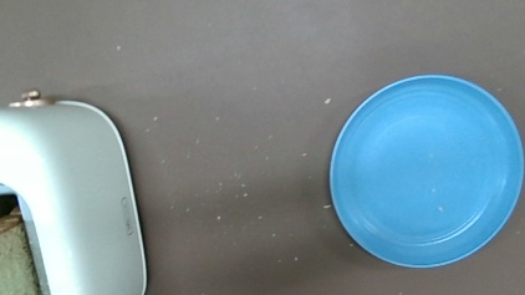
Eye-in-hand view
Ignore everything else; how wide is the blue plate?
Roughly 7.8 inches.

Which is nearest the camera out of the blue plate and the toaster?
The toaster.

